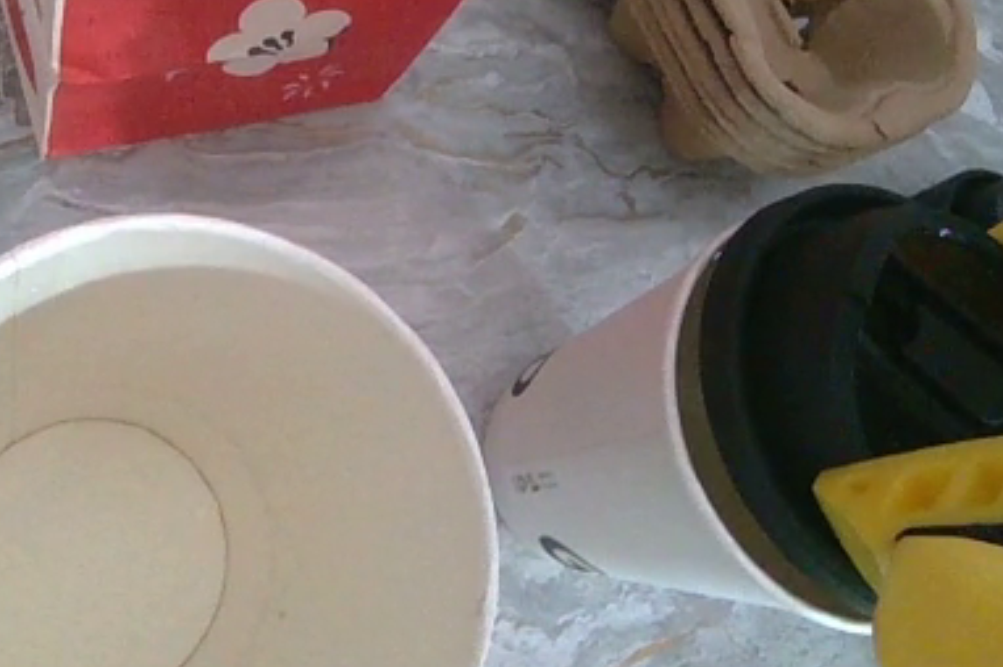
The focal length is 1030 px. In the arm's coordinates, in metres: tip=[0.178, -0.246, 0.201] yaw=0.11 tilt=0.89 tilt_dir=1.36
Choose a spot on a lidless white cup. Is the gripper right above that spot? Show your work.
Lidless white cup: at (166, 523)
Spot straight below the gripper: (120, 613)
Offset right in the picture: about 0.008 m
Offset up in the picture: about 0.019 m
Picture right, in the arm's axes = (cos(yaw), sin(yaw)) = (cos(0.11), sin(0.11)) = (0.994, 0.110)
Picture up, in the arm's axes = (-sin(yaw), cos(yaw)) = (-0.110, 0.994)
Move = offset right * picture right + offset up * picture up = 0.008 * (0.994, 0.110) + 0.019 * (-0.110, 0.994) = (0.006, 0.020) m
Target = tip + move = (0.178, -0.246) + (0.006, 0.020) = (0.184, -0.226) m
Distance to move = sqrt(0.006^2 + 0.020^2) = 0.021 m
Lined up (within 0.02 m)? 0.021 >= 0.02, so no
